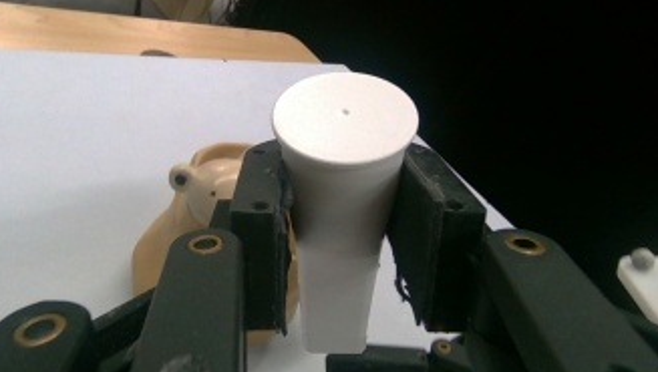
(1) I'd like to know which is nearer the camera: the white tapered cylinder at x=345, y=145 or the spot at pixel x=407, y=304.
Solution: It's the white tapered cylinder at x=345, y=145.
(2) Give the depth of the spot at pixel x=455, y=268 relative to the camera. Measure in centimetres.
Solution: Depth: 8.3 centimetres.
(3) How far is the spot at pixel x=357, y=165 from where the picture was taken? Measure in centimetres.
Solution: 8.6 centimetres from the camera.
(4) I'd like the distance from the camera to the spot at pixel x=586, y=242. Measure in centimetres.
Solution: Depth: 99.1 centimetres.
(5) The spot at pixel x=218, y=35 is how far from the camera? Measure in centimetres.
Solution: The spot at pixel x=218, y=35 sits about 50.3 centimetres away.
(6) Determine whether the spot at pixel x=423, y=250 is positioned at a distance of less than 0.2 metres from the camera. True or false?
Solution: True
